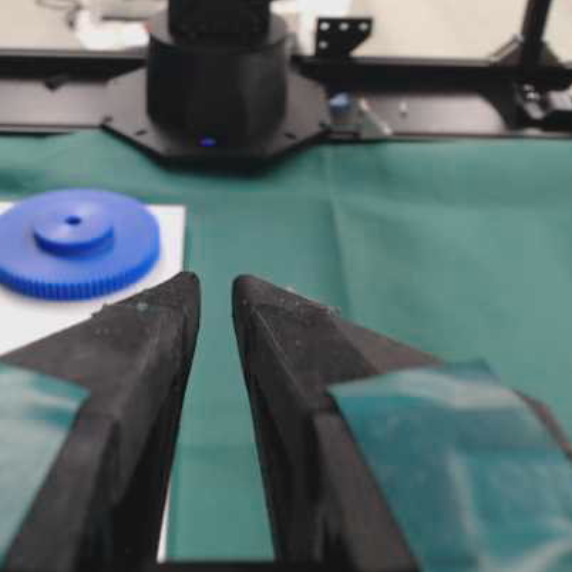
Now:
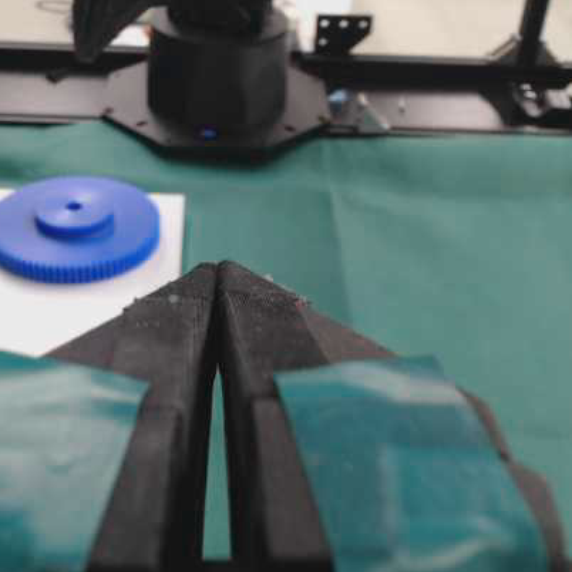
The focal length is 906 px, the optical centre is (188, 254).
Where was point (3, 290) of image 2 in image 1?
[2, 308]
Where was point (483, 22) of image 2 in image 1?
[484, 12]
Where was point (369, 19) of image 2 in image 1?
[369, 21]
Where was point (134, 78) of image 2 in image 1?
[133, 86]
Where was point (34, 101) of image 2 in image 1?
[33, 110]
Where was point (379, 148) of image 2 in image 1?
[380, 155]
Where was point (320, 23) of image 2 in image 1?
[321, 26]
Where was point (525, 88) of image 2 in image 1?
[528, 90]
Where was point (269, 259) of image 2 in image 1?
[271, 272]
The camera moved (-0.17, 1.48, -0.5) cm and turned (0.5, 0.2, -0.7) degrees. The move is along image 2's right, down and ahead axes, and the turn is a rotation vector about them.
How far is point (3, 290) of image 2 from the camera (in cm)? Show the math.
Same point in image 1: (2, 308)
Lens distortion: small
With the camera's turn undone = (2, 308) rotated by (-0.5, -0.2, 0.7) degrees = (-2, 314)
Disparity in y = 314 - 290 = 24 px
Pixels from centre = 314 - 254 = 60 px
Depth = (focal length × move down - pixels from centre × move ahead) / disparity = (906 × 1.48 - 60 × (-0.5)) / 24 = (1340.88 - (-30)) / 24 = 1370.88 / 24 = 57.1 cm
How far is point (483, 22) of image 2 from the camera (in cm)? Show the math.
Same point in image 1: (484, 12)
Lens distortion: small
With the camera's turn undone = (484, 12) rotated by (-0.5, -0.2, 0.7) degrees = (483, 24)
Disparity in y = 24 - 22 = 2 px, too small to triangulate
Estimated depth ≈ 327.2 cm
